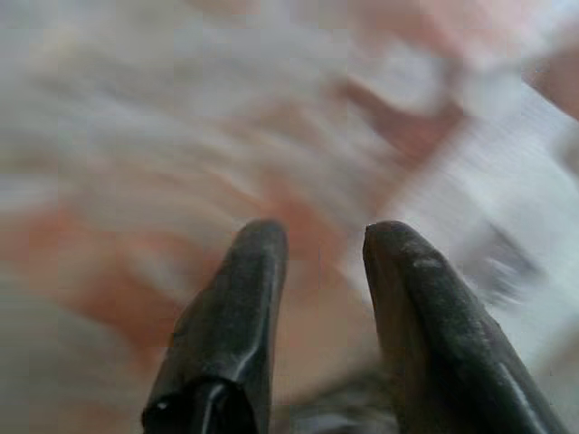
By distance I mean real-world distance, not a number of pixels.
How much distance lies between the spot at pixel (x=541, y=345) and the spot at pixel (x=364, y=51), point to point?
6.7 in.

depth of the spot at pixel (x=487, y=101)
5.9 in.

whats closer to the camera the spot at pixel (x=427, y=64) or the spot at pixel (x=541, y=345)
The spot at pixel (x=427, y=64).

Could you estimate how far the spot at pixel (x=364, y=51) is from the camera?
5.6 in.

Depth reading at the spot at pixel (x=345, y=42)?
5.5 in.

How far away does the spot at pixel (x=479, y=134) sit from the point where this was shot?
6.0 in.

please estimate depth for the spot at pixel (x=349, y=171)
6.0 in.

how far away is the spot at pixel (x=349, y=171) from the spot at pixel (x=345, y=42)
2.0 in.

